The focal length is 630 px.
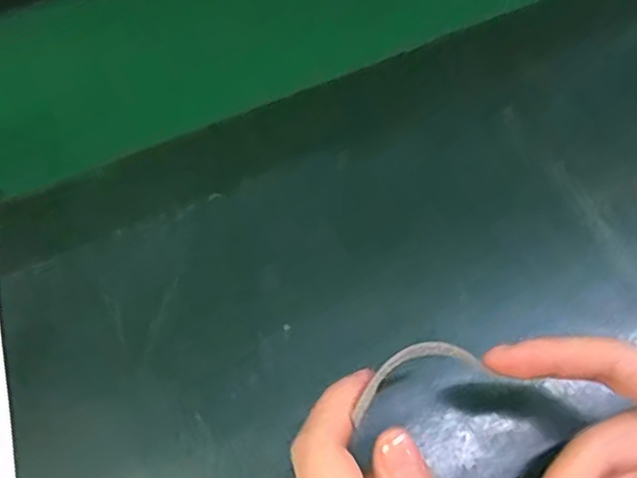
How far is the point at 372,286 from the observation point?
0.929ft

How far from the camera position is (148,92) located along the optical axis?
0.68 m

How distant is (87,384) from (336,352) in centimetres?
10.6

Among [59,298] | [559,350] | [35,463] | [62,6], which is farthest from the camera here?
[62,6]

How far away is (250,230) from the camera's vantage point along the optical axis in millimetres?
296

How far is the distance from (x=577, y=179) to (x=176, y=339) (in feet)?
0.68

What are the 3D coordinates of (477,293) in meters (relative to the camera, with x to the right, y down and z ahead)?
(0.071, 0.025, 0.281)

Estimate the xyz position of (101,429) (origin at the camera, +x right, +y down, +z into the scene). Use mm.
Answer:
(-90, 79, 258)

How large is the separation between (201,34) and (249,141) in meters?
0.40

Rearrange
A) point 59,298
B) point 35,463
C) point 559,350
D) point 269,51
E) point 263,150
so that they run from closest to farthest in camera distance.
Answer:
1. point 559,350
2. point 35,463
3. point 59,298
4. point 263,150
5. point 269,51

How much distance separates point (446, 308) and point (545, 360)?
64mm

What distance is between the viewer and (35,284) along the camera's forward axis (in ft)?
0.93

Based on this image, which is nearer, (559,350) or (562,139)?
(559,350)

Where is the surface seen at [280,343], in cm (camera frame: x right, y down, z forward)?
(-1.7, 4.5, 27.2)

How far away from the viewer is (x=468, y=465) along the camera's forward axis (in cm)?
25.1

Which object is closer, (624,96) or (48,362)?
(48,362)

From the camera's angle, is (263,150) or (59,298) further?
(263,150)

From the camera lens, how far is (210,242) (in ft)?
0.96

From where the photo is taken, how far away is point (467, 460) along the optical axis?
25.2cm

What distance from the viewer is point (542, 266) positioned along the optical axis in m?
0.29

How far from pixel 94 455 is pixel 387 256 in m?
0.15

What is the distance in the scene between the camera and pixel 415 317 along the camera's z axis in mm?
276

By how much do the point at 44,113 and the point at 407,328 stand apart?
1.667 feet
